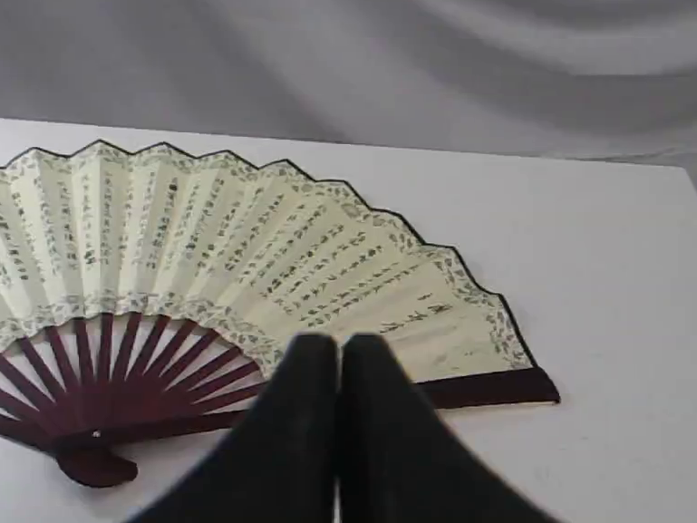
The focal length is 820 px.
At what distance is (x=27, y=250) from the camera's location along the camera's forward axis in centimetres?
63.2

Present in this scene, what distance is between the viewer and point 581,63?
5.439 ft

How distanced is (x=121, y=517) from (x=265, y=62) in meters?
1.23

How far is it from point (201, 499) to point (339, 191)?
0.65 metres

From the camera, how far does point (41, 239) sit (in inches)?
25.22

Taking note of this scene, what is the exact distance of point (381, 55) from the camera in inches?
63.49

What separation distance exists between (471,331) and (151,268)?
0.812ft

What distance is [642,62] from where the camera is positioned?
1.67 m

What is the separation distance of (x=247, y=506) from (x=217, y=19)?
155.7cm

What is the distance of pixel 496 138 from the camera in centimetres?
178.2

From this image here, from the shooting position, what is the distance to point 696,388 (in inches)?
23.95

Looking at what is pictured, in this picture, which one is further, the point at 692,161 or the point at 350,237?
the point at 692,161

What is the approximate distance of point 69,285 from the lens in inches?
24.14

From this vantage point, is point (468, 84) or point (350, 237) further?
point (468, 84)

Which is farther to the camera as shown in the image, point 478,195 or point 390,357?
point 478,195

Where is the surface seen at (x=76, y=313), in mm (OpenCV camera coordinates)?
(-196, 37, 596)

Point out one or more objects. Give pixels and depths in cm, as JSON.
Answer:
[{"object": "fan", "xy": [130, 249], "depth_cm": 64.2}]

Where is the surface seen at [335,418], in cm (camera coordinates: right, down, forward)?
(-0.2, 1.8, 9.9)
